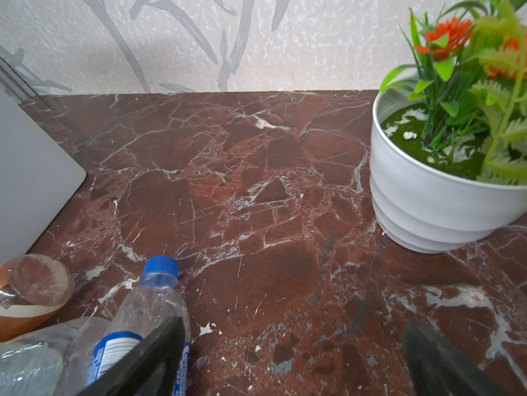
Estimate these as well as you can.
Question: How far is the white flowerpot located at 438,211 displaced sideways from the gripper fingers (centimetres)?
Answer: 10.1 cm right.

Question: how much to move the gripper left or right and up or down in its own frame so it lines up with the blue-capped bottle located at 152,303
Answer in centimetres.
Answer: To line the gripper up with the blue-capped bottle located at 152,303 in its own frame, it should move 11.2 cm left and 6.6 cm down.

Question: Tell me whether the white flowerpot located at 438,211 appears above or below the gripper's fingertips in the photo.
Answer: The white flowerpot located at 438,211 appears above the gripper's fingertips in the photo.

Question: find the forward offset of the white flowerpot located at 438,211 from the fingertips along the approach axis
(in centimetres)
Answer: 6.7 cm in the pointing direction.

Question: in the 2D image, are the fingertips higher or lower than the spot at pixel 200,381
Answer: The fingertips are higher in the 2D image.

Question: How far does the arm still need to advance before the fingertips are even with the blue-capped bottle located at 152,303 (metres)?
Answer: Roughly 0.068 m.

